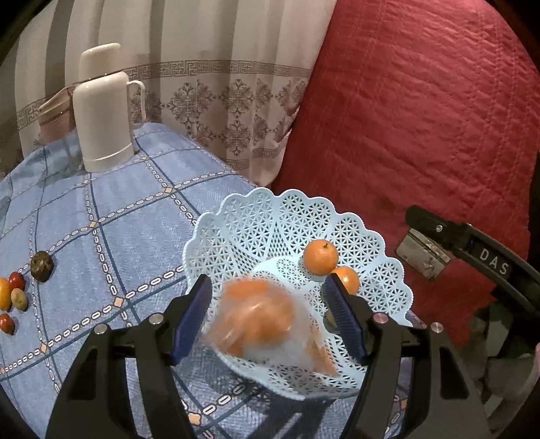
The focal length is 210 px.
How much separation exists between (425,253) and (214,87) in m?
1.048

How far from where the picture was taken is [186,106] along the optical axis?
0.508 meters

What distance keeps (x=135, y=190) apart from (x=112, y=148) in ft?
0.425

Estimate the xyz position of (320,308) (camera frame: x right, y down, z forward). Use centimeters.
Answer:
(5.3, 8.7, 19.3)

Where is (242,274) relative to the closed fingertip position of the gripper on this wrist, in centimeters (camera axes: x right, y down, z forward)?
(-2.6, 1.7, 7.3)

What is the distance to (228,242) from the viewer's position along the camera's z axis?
20.3 centimetres

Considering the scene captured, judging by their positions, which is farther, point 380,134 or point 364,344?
point 380,134

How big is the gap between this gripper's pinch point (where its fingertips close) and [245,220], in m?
0.101

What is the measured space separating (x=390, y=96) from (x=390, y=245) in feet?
2.164

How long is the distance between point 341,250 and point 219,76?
0.684 m

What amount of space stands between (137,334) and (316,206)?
0.228 meters

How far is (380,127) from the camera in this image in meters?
0.718

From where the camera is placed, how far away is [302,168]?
1034 millimetres

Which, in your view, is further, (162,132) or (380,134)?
(380,134)

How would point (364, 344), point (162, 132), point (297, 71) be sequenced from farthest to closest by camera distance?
1. point (297, 71)
2. point (162, 132)
3. point (364, 344)

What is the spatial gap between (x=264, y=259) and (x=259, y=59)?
0.742 m

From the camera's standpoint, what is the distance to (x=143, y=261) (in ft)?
0.641

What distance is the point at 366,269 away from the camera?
0.714 ft

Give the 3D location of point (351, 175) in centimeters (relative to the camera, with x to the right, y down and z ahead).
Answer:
(37.7, -21.4, 86.7)

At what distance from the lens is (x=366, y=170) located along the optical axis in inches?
32.07

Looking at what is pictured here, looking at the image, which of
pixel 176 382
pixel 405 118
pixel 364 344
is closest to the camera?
pixel 364 344

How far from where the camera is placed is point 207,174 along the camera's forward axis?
1.065 feet

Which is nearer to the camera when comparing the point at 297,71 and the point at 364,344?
the point at 364,344

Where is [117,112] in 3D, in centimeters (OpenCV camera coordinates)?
(-27.0, -19.7, 25.9)

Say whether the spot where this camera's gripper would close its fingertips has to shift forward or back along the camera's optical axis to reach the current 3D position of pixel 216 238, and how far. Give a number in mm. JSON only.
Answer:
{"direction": "forward", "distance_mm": 58}

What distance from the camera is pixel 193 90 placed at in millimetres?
482

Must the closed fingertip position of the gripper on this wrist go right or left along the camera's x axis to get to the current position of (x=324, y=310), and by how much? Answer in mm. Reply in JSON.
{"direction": "right", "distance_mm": 57}
